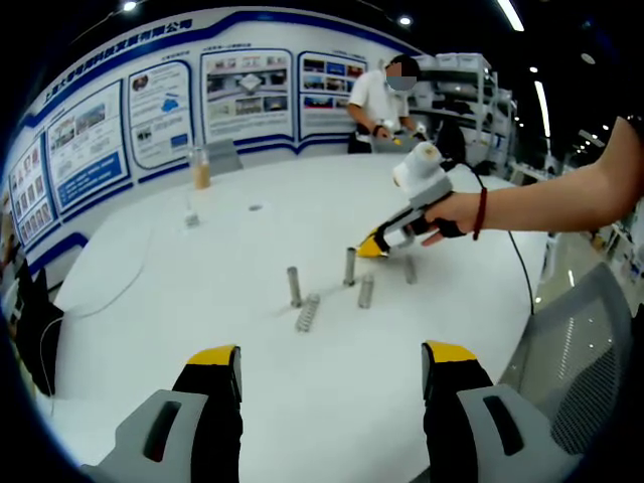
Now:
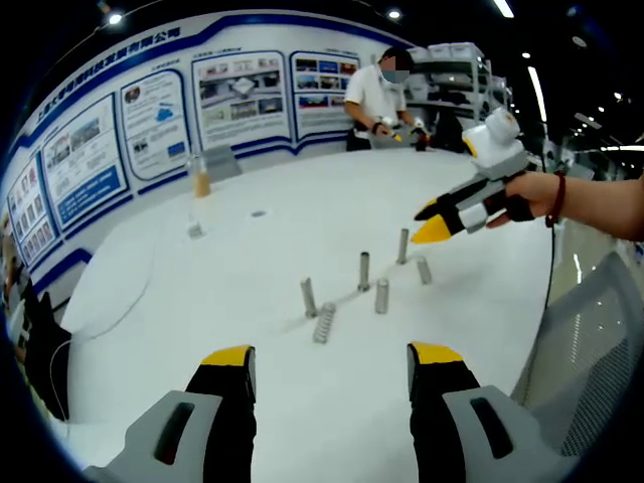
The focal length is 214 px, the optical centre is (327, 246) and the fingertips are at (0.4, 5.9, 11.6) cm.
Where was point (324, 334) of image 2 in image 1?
[307, 323]
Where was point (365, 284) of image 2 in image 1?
[351, 279]
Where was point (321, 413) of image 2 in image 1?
[300, 399]
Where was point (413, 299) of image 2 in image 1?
[397, 296]
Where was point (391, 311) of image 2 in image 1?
[375, 306]
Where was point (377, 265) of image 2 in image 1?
[363, 261]
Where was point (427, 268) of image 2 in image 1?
[411, 267]
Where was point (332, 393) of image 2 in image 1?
[312, 381]
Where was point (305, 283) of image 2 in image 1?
[292, 273]
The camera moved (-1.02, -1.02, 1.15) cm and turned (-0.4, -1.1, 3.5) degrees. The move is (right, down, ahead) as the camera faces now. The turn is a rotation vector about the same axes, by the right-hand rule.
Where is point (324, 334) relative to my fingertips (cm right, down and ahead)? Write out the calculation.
Match in image 1: (307, 323)
Lens distortion: too large to triangulate
Estimated depth ≈ 22.9 cm
Right of the camera ≈ -0.4 cm
Down from the camera ≈ 10.0 cm
From the fingertips = (right, down, depth) - fingertips = (-0.4, 10.0, 22.9) - (0.4, 5.9, 11.6) = (-0.8, 4.1, 11.3) cm
Would the fingertips close on that exact spot? no
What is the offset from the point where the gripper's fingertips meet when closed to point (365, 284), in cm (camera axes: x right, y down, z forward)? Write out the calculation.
Match in image 1: (351, 279)
Lens distortion: small
With the camera's turn undone = (351, 279) rotated by (0.4, 1.1, -3.5) degrees = (357, 276)
Shift in x = 357 - 365 = -8 px, too small to triangulate
Estimated depth ≈ 28.0 cm
Right of the camera = (x - centre x) · depth / focal length = (365 - 327) · 28.0 / 214 = 5.0 cm
Down from the camera = (y - centre y) · depth / focal length = (284 - 246) · 28.0 / 214 = 5.0 cm
From the fingertips = (right, down, depth) - fingertips = (5.0, 5.0, 28.0) - (0.4, 5.9, 11.6) = (4.6, -0.9, 16.4) cm
Would the fingertips close on that exact spot? no
